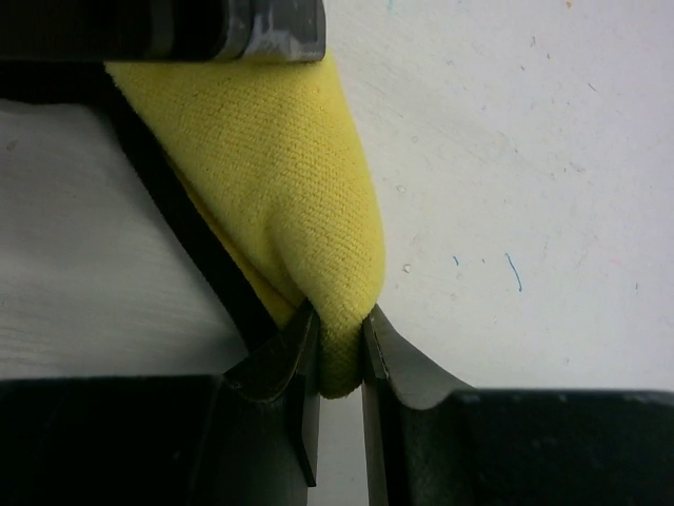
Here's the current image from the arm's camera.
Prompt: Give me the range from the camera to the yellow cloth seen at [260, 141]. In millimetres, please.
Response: Around 117 millimeters.

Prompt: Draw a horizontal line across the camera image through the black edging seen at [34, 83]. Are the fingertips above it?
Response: Nope.

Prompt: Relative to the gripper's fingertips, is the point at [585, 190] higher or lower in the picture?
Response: Higher.

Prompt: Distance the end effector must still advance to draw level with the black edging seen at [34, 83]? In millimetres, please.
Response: Around 32 millimeters.

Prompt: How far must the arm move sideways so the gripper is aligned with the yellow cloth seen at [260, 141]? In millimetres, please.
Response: 23 millimeters to the left.

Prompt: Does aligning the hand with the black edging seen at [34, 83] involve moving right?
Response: Nope.

